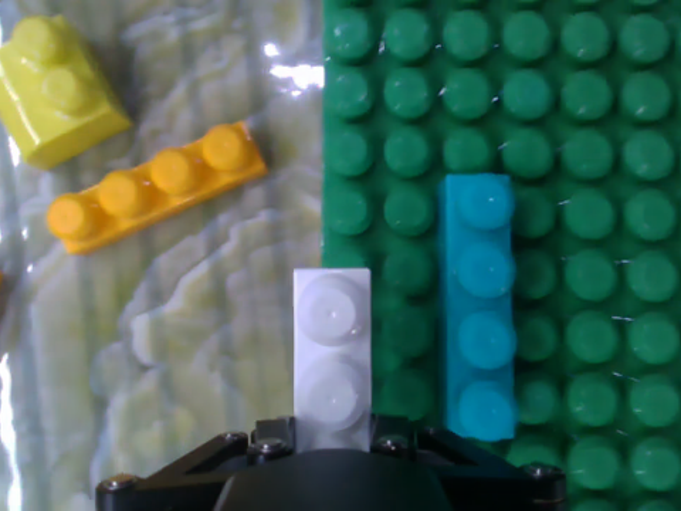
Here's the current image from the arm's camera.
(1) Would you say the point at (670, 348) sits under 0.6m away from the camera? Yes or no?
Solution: yes
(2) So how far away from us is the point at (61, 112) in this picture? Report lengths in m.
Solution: 0.358m
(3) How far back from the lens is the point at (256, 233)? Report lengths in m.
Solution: 0.396m
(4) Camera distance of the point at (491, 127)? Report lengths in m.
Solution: 0.342m
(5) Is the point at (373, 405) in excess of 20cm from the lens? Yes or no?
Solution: yes
